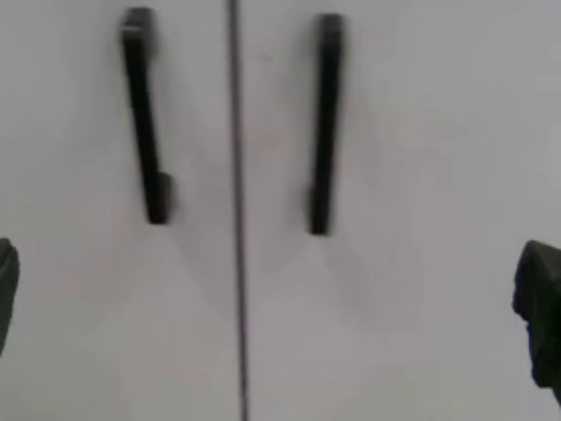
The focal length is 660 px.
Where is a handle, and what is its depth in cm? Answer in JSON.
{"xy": [137, 25], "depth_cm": 27.0}
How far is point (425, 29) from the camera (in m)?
0.279
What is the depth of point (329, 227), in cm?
32.5
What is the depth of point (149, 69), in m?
0.281
